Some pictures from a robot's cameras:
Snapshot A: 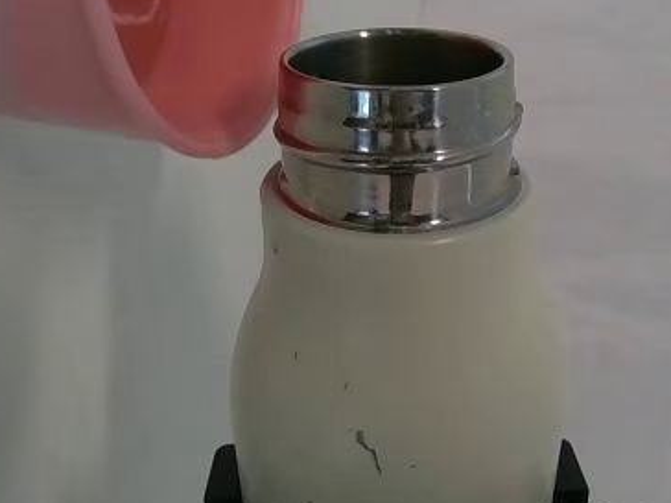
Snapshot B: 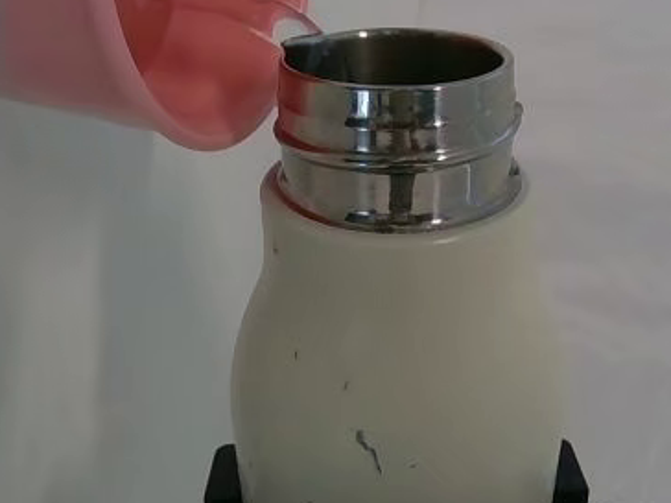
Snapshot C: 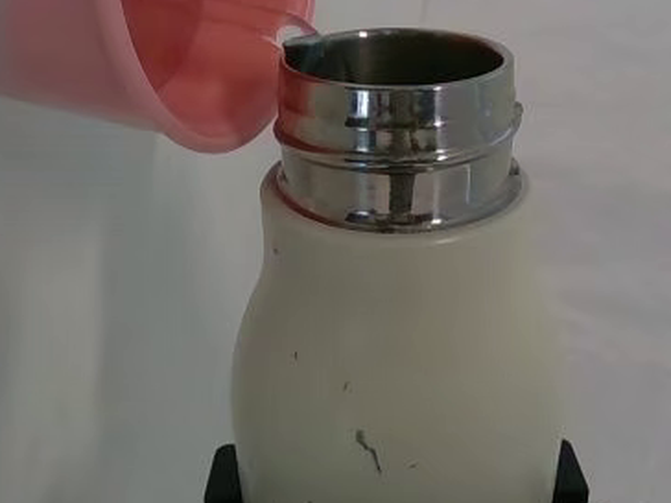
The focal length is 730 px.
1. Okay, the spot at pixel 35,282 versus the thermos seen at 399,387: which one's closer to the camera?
the thermos seen at 399,387
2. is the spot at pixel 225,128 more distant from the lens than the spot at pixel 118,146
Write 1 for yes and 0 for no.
0
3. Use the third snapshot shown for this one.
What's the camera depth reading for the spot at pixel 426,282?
11.7 centimeters
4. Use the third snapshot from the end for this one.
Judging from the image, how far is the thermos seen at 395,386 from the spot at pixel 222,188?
18.3 centimeters
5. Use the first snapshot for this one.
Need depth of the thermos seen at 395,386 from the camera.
12.2 centimeters
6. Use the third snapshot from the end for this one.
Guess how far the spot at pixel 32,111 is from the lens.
12.5 centimeters
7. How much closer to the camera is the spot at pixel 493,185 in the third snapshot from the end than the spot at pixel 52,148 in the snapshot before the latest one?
8.3 centimeters
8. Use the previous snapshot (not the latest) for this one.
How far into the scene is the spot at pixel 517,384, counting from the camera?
13.0 centimeters
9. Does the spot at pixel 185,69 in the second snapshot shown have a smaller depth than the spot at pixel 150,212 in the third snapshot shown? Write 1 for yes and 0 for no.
1
